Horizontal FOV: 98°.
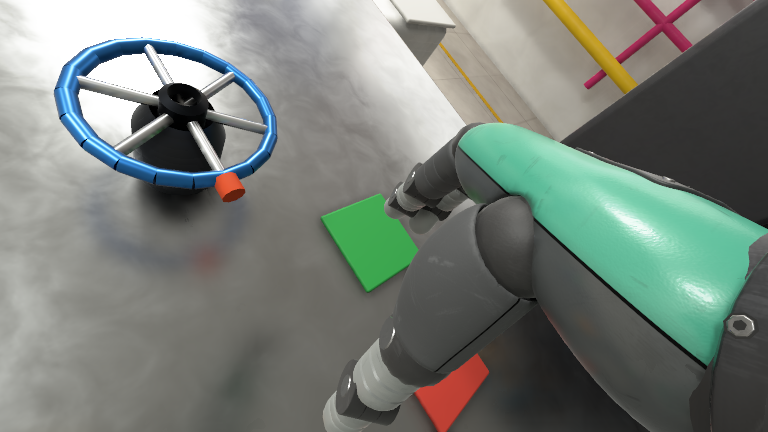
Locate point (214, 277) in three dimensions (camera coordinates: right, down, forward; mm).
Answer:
(-193, 70, 381)

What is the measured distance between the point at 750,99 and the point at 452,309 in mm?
1697

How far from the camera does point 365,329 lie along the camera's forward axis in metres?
0.445

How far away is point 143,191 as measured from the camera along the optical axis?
387 mm

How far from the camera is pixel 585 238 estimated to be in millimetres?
73

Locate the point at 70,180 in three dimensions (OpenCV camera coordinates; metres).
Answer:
(-0.332, -0.038, 0.355)

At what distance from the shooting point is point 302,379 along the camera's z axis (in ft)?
1.236

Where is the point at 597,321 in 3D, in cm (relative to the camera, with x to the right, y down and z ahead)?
(4.3, 2.1, 6.8)

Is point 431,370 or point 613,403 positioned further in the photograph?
point 613,403

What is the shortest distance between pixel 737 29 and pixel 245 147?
162.7 cm

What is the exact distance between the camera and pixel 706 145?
1.273 m

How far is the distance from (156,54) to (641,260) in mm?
455

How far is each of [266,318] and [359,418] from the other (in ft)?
0.906

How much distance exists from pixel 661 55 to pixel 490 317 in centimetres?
374.9

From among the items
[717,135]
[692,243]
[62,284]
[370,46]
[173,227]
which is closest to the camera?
[692,243]

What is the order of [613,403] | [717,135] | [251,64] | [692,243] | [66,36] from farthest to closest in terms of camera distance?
1. [717,135]
2. [613,403]
3. [251,64]
4. [66,36]
5. [692,243]

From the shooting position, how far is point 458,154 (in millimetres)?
144

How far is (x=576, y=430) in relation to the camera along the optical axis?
54.9 cm

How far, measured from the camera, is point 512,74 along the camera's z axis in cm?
358.8

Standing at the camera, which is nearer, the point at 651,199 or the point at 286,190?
the point at 651,199

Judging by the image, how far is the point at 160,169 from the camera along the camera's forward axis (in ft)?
0.987

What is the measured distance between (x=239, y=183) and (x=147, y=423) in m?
0.228

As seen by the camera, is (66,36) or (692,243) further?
(66,36)
